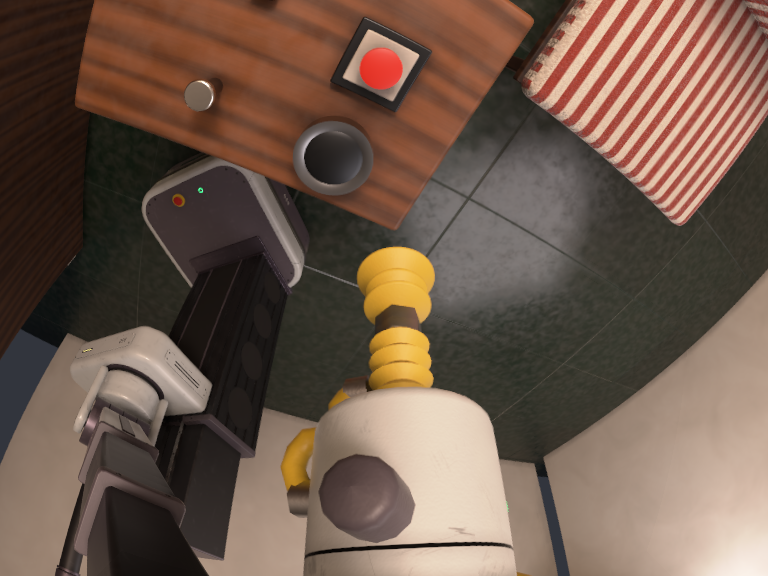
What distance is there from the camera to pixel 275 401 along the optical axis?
2366mm

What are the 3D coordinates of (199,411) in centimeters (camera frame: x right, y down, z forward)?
(-43.4, 29.0, 81.3)

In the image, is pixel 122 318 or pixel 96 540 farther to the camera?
pixel 122 318

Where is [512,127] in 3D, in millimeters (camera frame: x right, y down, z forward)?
(466, -582, 1276)

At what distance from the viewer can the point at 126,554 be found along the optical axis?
0.414 ft

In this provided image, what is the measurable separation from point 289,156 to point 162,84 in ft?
0.75

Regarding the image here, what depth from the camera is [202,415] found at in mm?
811

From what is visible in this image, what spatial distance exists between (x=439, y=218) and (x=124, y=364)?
1.22m

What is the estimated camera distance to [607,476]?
243.6cm

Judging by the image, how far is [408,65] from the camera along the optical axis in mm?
440

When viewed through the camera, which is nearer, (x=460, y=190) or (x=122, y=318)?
(x=460, y=190)

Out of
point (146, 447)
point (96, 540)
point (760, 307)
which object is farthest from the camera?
point (760, 307)

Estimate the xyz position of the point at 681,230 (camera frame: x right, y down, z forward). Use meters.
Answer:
(1.509, -0.292, 1.556)

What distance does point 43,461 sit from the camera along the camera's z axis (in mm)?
1378

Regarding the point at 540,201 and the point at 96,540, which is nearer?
the point at 96,540

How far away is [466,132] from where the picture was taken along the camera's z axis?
4.245 feet

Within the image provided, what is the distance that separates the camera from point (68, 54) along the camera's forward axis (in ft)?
2.63

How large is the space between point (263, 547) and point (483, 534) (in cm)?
230.4

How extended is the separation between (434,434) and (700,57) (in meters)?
1.16

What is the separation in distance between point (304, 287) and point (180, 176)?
0.79 meters

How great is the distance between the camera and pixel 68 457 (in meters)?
1.49

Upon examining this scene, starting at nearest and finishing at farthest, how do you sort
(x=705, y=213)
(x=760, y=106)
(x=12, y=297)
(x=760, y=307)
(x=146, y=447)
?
(x=146, y=447) < (x=760, y=106) < (x=12, y=297) < (x=705, y=213) < (x=760, y=307)

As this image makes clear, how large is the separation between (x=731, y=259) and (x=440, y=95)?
2340 millimetres
